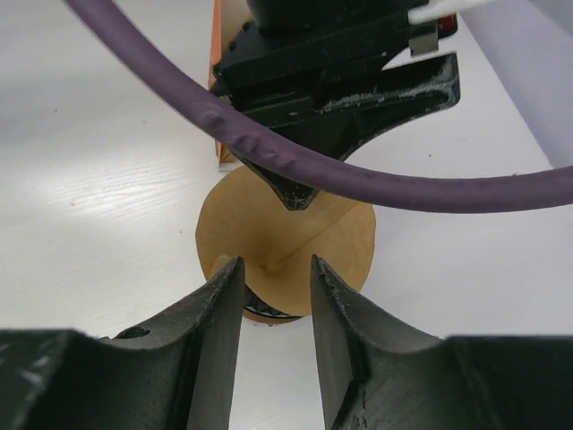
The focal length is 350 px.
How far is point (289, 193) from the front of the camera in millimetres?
203

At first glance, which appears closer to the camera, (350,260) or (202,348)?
(202,348)

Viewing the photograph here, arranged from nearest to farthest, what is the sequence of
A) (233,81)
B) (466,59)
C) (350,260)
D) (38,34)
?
(233,81) → (350,260) → (38,34) → (466,59)

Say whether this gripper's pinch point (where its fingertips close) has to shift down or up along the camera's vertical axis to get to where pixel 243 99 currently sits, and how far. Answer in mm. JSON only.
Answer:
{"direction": "up", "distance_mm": 70}

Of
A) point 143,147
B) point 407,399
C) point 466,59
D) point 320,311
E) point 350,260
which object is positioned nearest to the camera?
point 407,399

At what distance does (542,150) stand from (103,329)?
0.57 metres

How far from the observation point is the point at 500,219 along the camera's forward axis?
0.42 m

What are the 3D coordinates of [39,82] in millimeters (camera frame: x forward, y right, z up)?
(397, -282, 155)

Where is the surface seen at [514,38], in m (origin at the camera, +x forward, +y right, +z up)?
(0.462, 0.304, 0.240)

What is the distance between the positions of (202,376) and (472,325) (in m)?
0.39

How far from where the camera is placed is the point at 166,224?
0.37 metres

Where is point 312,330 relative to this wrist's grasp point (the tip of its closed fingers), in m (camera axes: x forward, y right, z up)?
(0.206, 0.030, -0.093)

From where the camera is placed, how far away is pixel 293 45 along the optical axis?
12.6cm

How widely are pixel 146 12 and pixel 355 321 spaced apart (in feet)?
1.65

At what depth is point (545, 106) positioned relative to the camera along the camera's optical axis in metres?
0.45

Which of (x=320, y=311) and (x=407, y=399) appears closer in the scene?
(x=407, y=399)

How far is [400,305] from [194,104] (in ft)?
1.13

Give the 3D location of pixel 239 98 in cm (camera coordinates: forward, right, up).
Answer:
(14.7, -2.0, 5.0)

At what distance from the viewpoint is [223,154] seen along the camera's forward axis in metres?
0.38

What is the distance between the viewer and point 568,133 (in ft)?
1.43

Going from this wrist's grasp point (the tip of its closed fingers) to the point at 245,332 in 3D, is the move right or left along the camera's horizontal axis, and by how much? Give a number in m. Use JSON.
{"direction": "left", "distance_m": 0.036}

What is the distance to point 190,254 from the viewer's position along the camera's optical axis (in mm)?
361

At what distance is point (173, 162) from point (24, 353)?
0.38 m

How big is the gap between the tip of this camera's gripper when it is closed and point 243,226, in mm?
80

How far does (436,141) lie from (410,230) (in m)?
0.13

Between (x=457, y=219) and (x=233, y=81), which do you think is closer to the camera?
(x=233, y=81)

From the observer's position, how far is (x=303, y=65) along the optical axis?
131 mm
